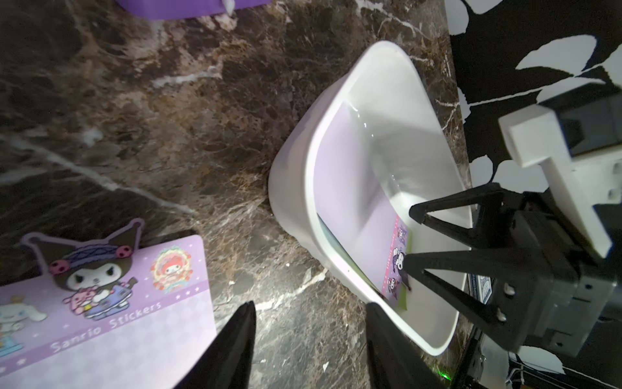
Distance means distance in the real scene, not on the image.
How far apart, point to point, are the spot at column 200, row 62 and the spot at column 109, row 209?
9.8 cm.
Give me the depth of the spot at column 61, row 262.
10.1 cm.
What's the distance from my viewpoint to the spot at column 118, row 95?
11.7 cm.
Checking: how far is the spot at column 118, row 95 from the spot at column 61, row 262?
8.2 cm.
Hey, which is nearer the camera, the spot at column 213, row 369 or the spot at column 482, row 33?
The spot at column 213, row 369.
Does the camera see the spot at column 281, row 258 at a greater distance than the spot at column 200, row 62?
Yes.
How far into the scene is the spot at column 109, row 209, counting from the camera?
11.3 cm.
